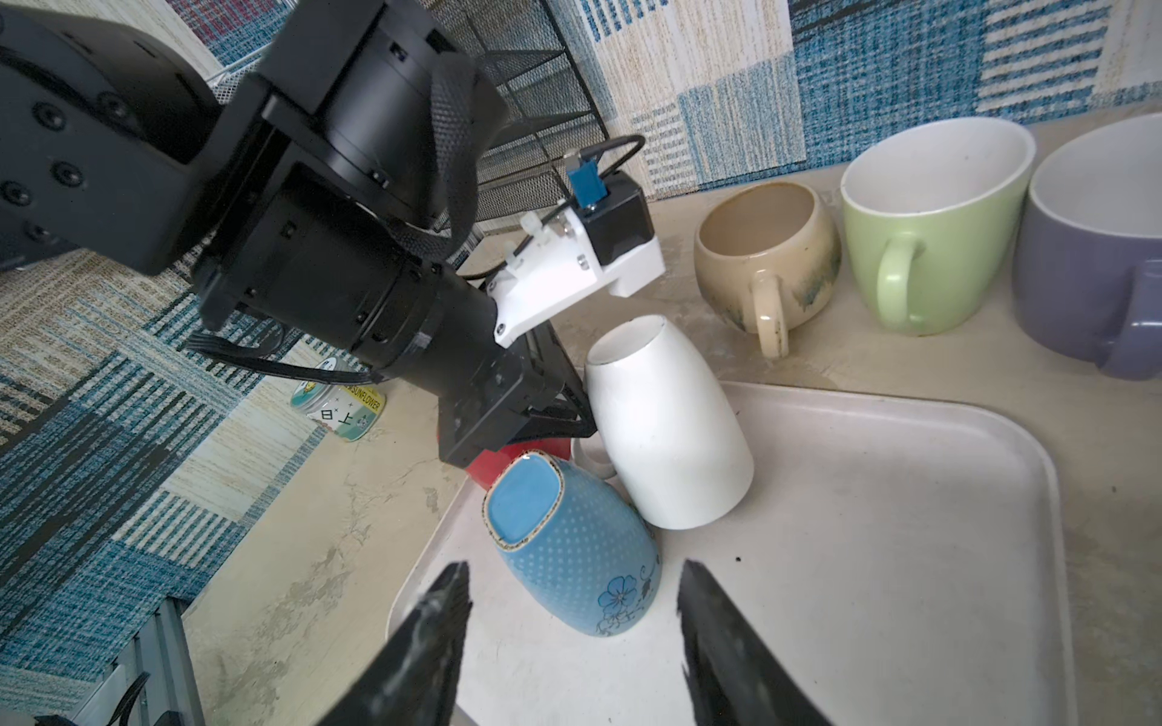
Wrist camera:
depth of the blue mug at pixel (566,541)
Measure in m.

Close to 0.214 m.

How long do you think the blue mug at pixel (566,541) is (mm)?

It's about 118 mm long.

